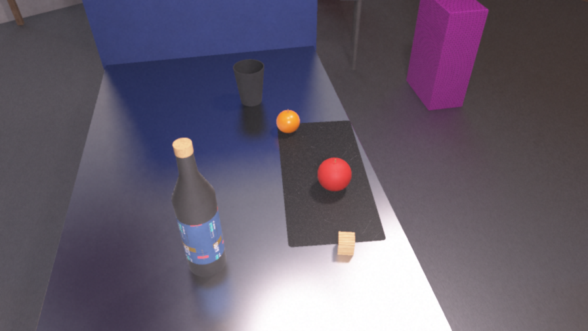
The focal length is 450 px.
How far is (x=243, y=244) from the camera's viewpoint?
94.5 centimetres

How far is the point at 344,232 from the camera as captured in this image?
0.93 m

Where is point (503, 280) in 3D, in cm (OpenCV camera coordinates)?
(75.3, 41.4, 162.4)

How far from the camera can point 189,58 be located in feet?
5.17

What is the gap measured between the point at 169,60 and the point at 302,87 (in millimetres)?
495

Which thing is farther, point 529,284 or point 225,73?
point 529,284

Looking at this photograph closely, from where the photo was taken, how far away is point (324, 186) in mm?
1040

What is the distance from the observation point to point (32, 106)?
2516 mm

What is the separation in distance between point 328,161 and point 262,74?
0.39m

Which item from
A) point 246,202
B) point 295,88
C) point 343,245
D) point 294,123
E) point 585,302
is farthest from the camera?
point 585,302

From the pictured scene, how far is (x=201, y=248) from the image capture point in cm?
82.9

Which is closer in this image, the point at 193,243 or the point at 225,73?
the point at 193,243

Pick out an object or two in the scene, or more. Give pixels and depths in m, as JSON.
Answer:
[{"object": "bottle", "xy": [197, 215], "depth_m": 0.772}, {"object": "cube", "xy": [346, 243], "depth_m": 0.903}, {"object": "cup", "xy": [250, 81], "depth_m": 1.274}]

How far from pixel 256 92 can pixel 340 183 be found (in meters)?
0.44

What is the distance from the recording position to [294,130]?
4.000 ft

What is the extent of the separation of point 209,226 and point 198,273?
13.4cm

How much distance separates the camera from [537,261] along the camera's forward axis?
5.533 ft

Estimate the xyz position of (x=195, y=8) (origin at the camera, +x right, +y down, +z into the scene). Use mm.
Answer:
(-322, -511, 1476)
